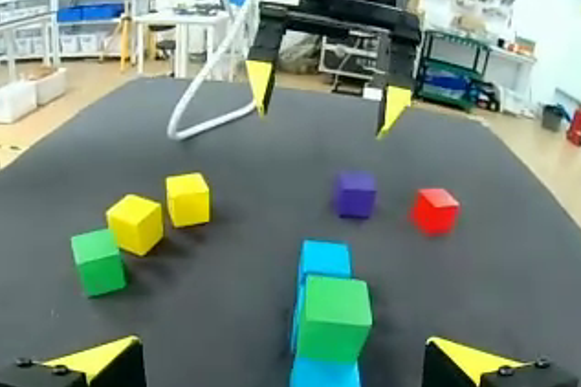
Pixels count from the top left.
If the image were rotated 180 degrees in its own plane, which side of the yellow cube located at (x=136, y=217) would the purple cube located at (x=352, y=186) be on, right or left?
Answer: left
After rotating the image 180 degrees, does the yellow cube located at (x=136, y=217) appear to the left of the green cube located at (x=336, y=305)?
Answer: no
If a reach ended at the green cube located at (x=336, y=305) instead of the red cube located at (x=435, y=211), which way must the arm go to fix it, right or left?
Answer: right
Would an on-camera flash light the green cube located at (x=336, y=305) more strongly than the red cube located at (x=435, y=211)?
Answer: yes
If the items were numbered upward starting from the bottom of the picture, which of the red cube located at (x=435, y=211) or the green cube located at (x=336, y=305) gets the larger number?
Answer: the red cube
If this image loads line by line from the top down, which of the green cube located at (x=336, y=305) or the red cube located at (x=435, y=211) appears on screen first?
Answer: the red cube
